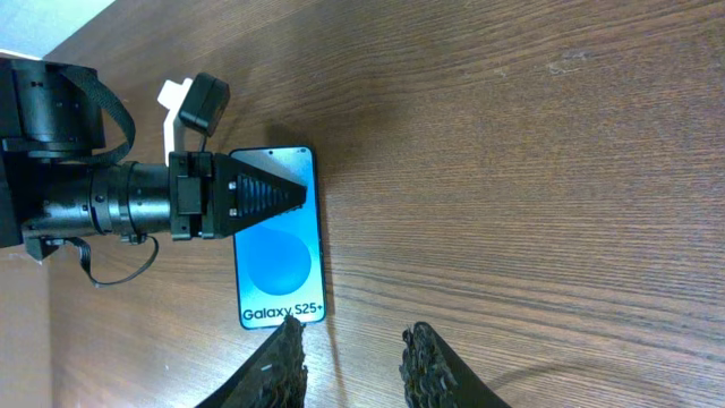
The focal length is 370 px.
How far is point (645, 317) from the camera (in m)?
0.200
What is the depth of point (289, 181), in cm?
30.7
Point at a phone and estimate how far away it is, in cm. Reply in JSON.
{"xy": [278, 245], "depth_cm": 32.4}
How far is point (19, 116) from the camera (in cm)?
23.7
